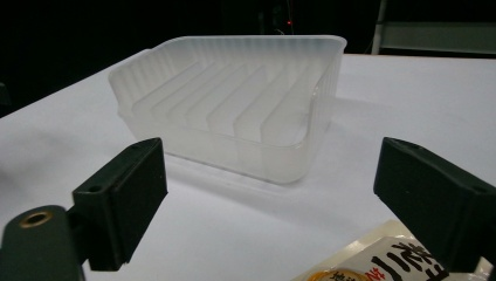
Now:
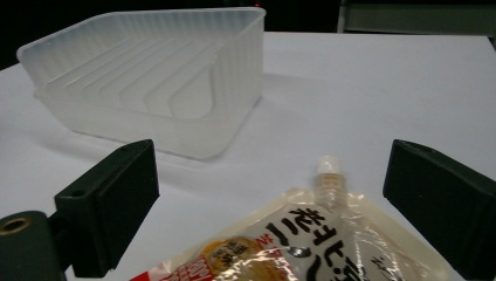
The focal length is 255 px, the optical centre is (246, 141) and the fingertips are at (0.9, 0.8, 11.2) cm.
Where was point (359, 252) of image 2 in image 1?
out of view
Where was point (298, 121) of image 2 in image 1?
[374, 148]
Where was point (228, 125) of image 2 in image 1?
[311, 152]
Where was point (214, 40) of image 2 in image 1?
[286, 65]
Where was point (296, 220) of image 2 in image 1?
[403, 256]
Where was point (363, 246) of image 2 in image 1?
out of view
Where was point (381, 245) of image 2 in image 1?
out of view
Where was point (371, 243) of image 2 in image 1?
out of view
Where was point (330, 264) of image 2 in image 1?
out of view
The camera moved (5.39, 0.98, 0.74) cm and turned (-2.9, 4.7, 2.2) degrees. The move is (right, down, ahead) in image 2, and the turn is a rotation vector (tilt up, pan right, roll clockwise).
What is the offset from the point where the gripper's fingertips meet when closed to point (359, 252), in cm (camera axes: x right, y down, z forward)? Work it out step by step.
Same point in image 1: out of view, so can't triangulate
Depth ≈ 14.2 cm
Right of the camera = (x - centre x) × depth / focal length = (359 - 246) × 14.2 / 255 = 6.3 cm
Down from the camera = (y - centre y) × depth / focal length = (252 - 141) × 14.2 / 255 = 6.2 cm
Offset = (right, down, depth) - fingertips = (6.3, 6.2, 14.2) - (0.9, 0.8, 11.2) = (5.4, 5.4, 3.0) cm
If I closed now, would that point be between the fingertips? no
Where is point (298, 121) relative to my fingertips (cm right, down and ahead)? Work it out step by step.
Same point in image 1: (374, 148)
Lens distortion: small
Corrected for the turn = (374, 148) rotated by (2.9, -4.7, -2.2) degrees = (349, 131)
Disparity in x = 349 - 298 = 51 px
Pixels from centre = 349 - 246 = 103 px
Depth = (focal length × move right - pixels from centre × move ahead) / disparity = (255 × 5.39 - 103 × 0.74) / 51 = (1374.45 - 76.22) / 51 = 1298.23 / 51 = 25.5 cm
Right of the camera = (x - centre x) × depth / focal length = (298 - 246) × 25.5 / 255 = 5.2 cm
Down from the camera = (y - centre y) × depth / focal length = (121 - 141) × 25.5 / 255 = -2.0 cm
Offset = (right, down, depth) - fingertips = (5.2, -2.0, 25.5) - (0.9, 0.8, 11.2) = (4.3, -2.8, 14.3) cm
If I closed now, would that point be between the fingertips? no
